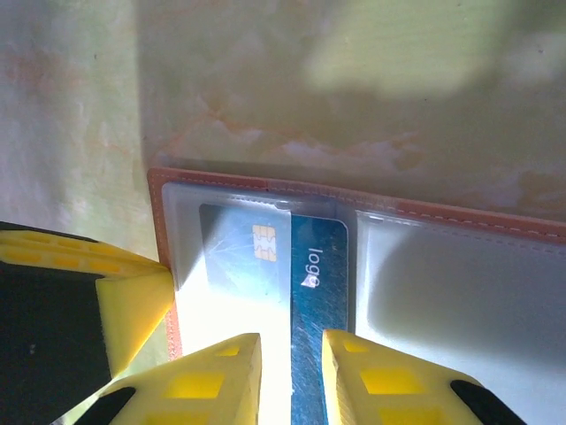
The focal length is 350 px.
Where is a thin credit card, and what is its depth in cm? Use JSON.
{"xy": [319, 239], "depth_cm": 9.9}
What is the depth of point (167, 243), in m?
0.142
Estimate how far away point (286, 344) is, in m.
0.114
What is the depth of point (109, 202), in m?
0.172
